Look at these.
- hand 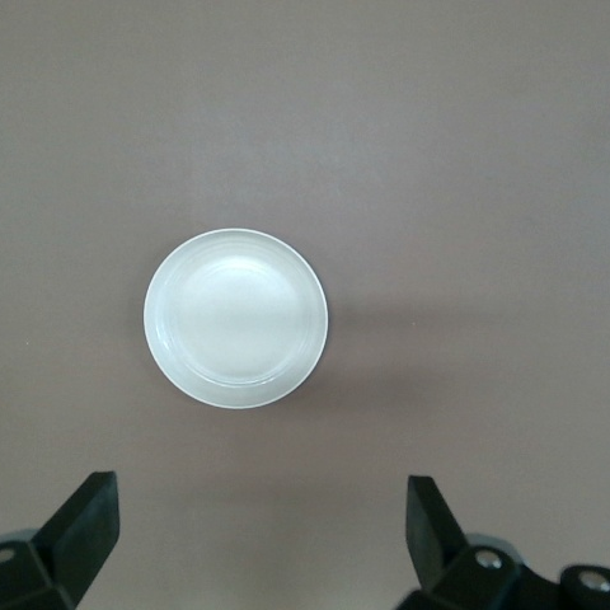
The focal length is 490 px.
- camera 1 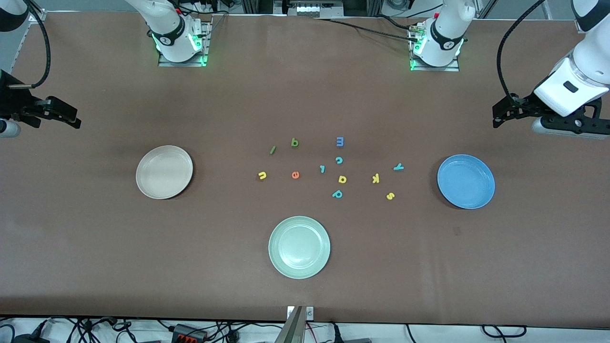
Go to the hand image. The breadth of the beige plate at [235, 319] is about 0.20 m.
